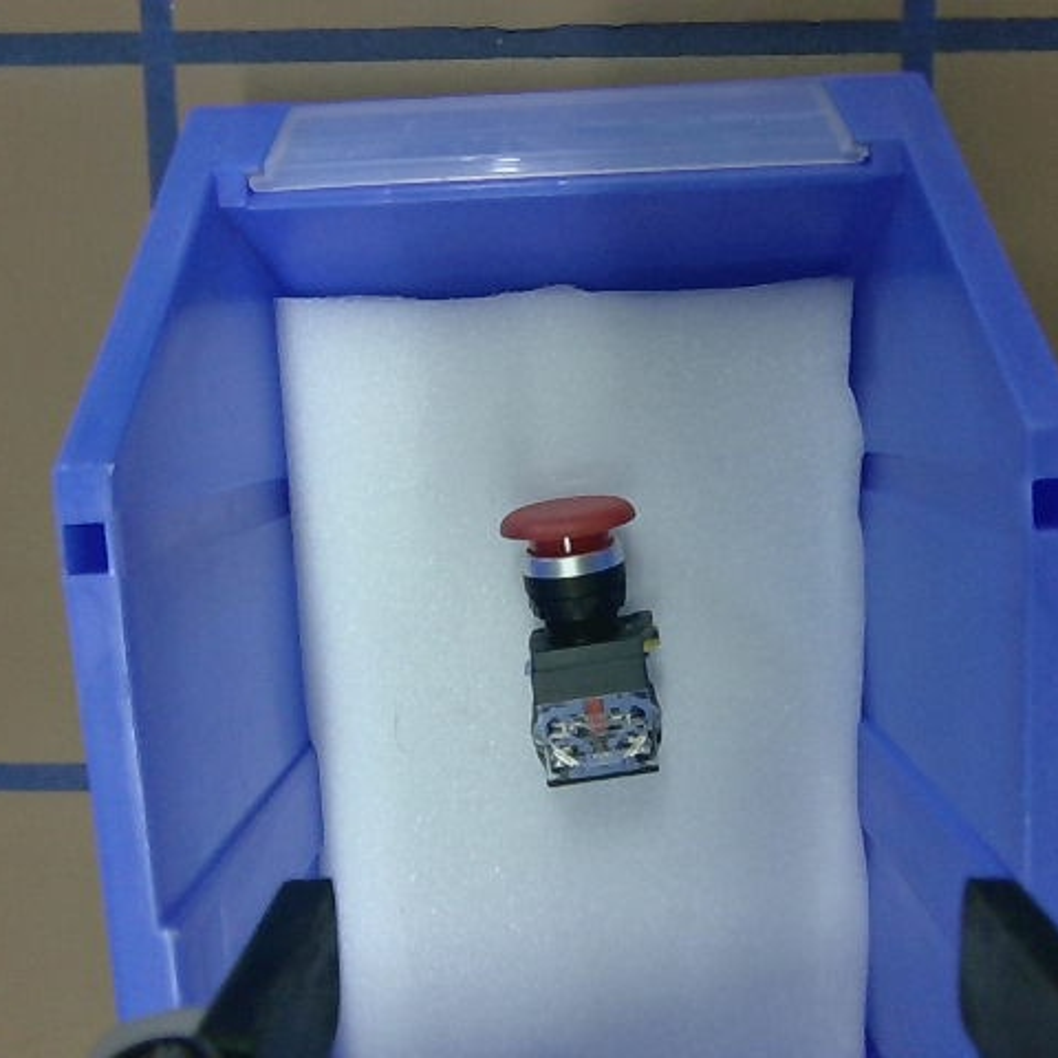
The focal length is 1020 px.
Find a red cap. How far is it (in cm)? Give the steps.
Position in the image: (576, 523)
Opposite edges: (501, 534), (630, 518)
Size in pixels = sqrt((630 - 501)^2 + (534 - 518)^2) = 130 px
Real size ≈ 3.6 cm
Depth = focal length * real size / size in pixels = 1020 * 3.6 / 130 = 28.2 cm
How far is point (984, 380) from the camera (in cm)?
21.4
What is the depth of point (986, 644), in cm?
22.2
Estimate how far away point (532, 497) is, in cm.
30.7
